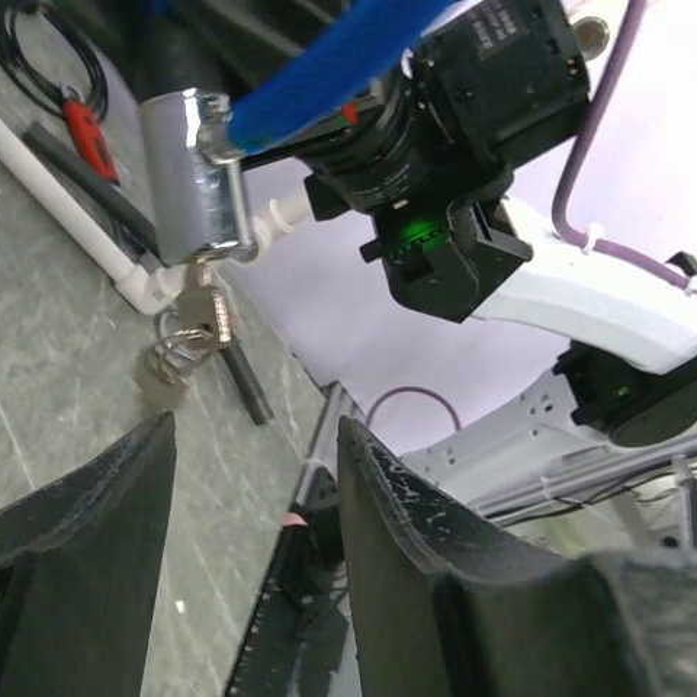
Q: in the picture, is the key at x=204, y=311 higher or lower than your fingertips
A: higher
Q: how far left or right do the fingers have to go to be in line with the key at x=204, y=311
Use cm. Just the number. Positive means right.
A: -1.4
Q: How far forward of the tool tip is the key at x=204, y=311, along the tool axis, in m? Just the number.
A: 0.028
